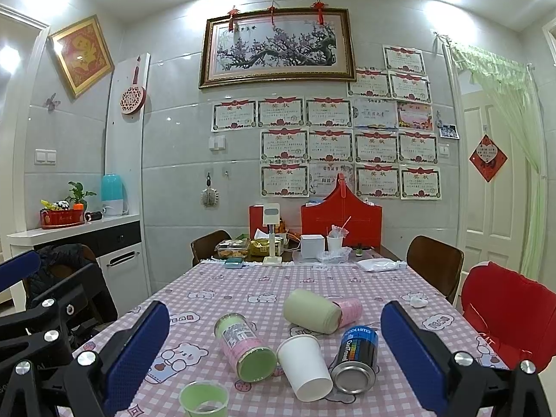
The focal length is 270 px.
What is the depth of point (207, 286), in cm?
77.1
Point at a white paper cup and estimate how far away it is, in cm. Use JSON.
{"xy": [304, 368], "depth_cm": 32.4}
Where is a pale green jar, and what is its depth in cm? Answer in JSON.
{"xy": [312, 311], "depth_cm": 49.7}
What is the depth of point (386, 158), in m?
1.391
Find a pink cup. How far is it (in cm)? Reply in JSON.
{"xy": [347, 309], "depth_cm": 51.4}
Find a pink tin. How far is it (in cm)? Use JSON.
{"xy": [245, 348], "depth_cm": 35.8}
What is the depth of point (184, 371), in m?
0.377
